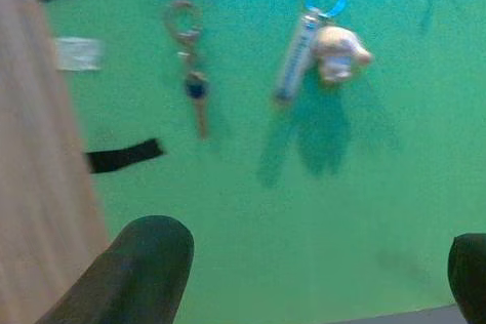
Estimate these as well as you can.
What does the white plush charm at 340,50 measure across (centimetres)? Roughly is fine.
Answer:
3 cm.
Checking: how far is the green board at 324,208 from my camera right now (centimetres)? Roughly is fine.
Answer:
32 cm.
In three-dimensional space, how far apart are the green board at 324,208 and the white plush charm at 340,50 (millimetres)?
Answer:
114 mm.
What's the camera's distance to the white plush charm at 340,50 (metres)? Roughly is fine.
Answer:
0.27 m.
